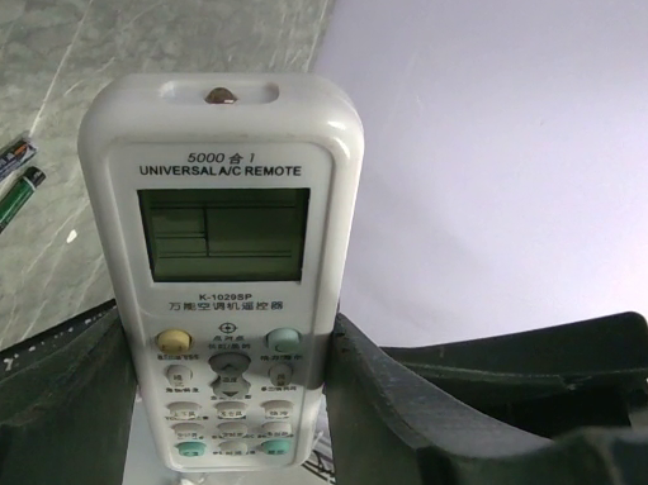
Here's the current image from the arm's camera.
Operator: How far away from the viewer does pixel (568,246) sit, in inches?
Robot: 28.8 inches
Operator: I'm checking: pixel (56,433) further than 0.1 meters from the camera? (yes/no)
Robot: no
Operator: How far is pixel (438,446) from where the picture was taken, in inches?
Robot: 2.5 inches
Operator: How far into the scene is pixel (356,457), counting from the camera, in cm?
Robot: 10.5 centimeters
